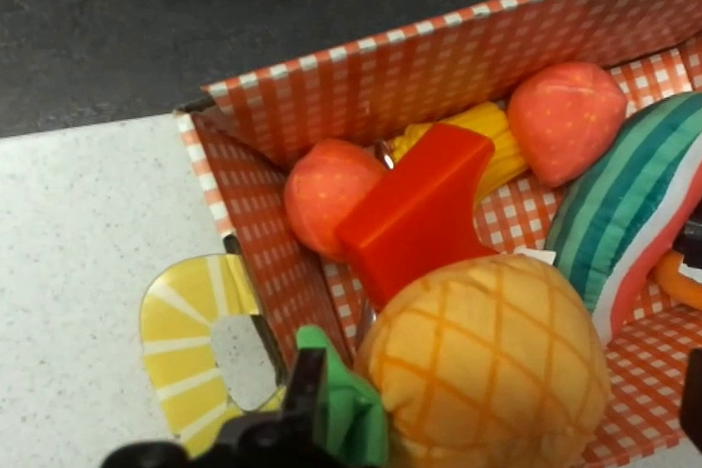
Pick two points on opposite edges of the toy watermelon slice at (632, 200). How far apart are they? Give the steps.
Real size ≈ 4.8 cm
Endpoints: (586, 171), (679, 230)
Apparent size = sqrt((679 - 586)^2 + (230 - 171)^2) = 110 px
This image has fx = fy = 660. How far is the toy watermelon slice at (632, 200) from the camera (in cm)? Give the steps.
Distance from the camera = focal length * real size / apparent size = 660 * 4.8 / 110 = 28.8 cm
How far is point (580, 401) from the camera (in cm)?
22.1
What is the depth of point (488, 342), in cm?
21.4
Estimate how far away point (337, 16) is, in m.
1.172
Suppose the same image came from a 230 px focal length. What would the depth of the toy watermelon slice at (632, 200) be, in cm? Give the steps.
Distance from the camera = focal length * real size / apparent size = 230 * 4.8 / 110 = 10.0 cm
